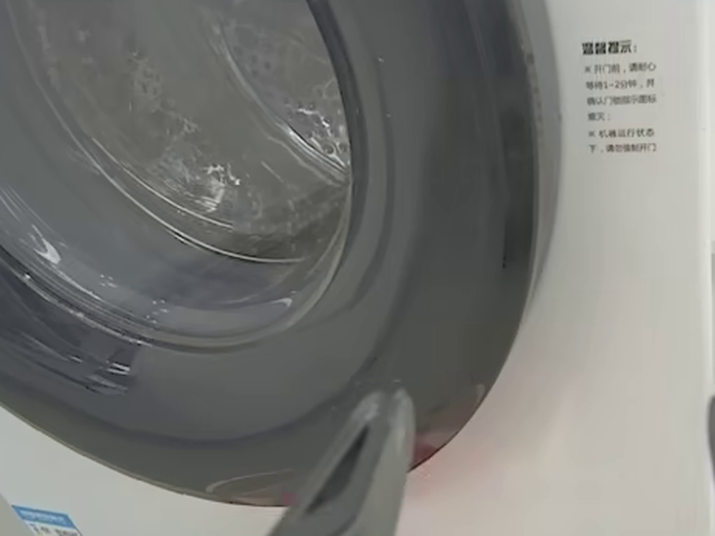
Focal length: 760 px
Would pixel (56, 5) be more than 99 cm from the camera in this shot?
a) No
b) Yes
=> a
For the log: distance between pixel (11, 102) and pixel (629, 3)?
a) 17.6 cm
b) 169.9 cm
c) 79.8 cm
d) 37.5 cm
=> d
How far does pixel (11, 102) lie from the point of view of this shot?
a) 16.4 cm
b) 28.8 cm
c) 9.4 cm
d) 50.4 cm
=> d
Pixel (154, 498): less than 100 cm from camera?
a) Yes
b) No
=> a
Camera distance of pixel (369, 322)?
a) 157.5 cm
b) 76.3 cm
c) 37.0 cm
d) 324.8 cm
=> c
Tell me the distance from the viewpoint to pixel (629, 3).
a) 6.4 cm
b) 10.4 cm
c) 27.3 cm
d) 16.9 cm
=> c
